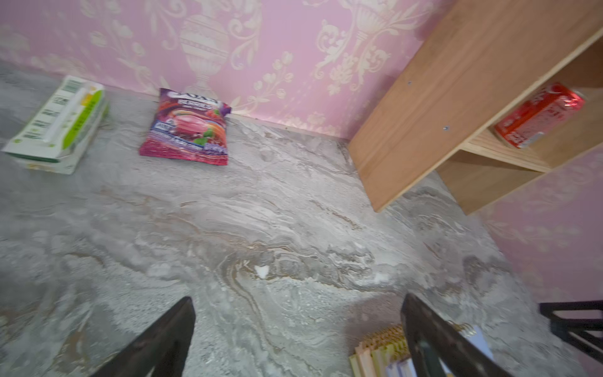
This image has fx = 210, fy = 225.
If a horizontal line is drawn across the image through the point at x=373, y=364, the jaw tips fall above it.
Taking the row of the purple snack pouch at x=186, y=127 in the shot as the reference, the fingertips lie below it.
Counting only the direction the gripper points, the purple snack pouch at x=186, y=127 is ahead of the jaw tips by 0.291 m.
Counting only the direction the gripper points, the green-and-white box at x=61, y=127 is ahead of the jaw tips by 0.197 m.
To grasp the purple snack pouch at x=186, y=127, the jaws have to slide left.
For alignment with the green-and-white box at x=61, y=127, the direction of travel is left.
